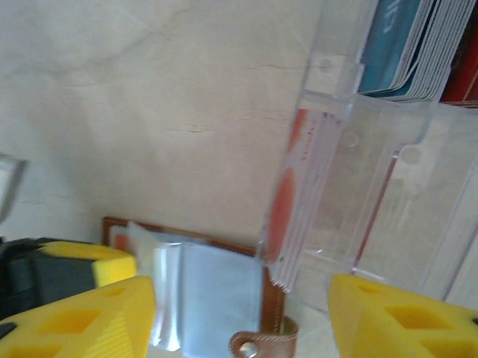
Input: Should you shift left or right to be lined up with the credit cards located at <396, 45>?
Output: right
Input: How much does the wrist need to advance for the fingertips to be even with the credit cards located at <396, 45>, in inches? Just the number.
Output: 1.7
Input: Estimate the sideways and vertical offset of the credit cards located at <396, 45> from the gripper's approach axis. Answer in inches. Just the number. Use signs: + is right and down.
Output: [2.1, -2.8]
